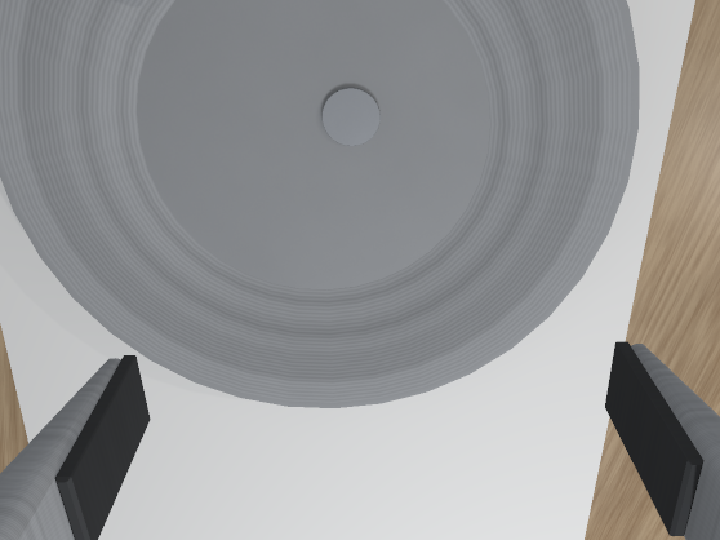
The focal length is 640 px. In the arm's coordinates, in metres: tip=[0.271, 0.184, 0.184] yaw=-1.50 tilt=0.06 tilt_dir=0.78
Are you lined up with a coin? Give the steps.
Coin: at (351, 116)
Where the gripper would land: (384, 138)
Error right in the image ≈ -0.013 m
Error up in the image ≈ 0.010 m
Image right, in the arm's axes = (cos(yaw), sin(yaw)) = (cos(-1.50), sin(-1.50)) = (0.071, -0.997)
Image up, in the arm's axes = (-sin(yaw), cos(yaw)) = (0.997, 0.071)
Move = error right * image right + error up * image up = -0.013 * (0.071, -0.997) + 0.010 * (0.997, 0.071) = (0.009, 0.014) m
New position = tip + move = (0.271, 0.184) + (0.009, 0.014) = (0.280, 0.198) m
Length of the move = sqrt(0.009^2 + 0.014^2) = 0.017 m
Lined up (within 0.02 m)? 0.017 < 0.02, so yes
